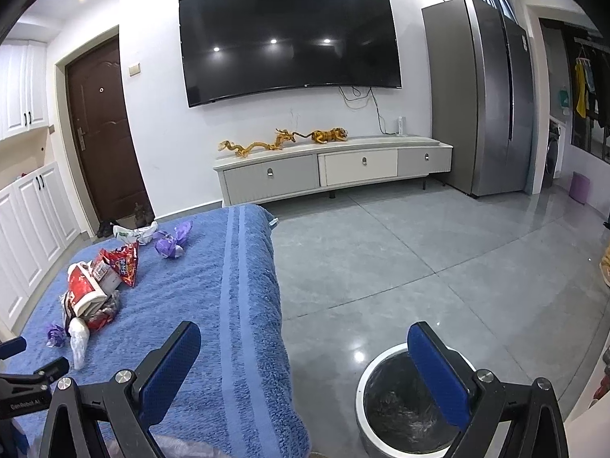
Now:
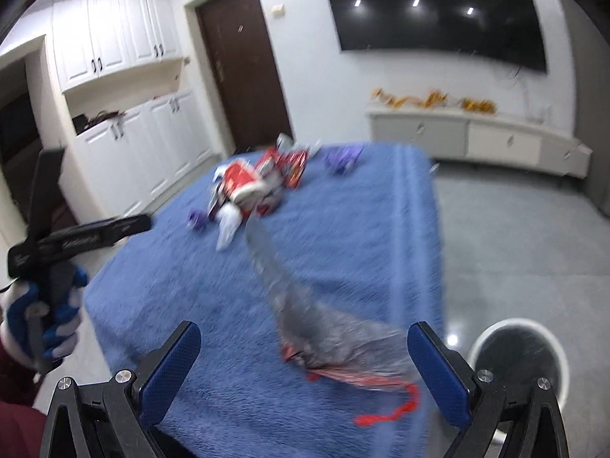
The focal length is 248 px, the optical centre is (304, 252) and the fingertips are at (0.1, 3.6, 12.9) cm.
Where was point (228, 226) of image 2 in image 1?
[78, 344]
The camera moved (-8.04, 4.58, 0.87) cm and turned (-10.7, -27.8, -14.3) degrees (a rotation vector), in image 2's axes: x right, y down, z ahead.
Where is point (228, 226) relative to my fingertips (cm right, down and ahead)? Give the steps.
Same point in image 1: (78, 344)
Lens distortion: too large to triangulate
Estimated depth ≈ 34.3 cm
Right of the camera ≈ -10.9 cm
Down from the camera ≈ -3.7 cm
From the fingertips = (right, down, depth) − fingertips = (-10.9, -3.7, 34.3) − (0.1, 3.6, 12.9) = (-11.0, -7.3, 21.4) cm
Between the fingers? no
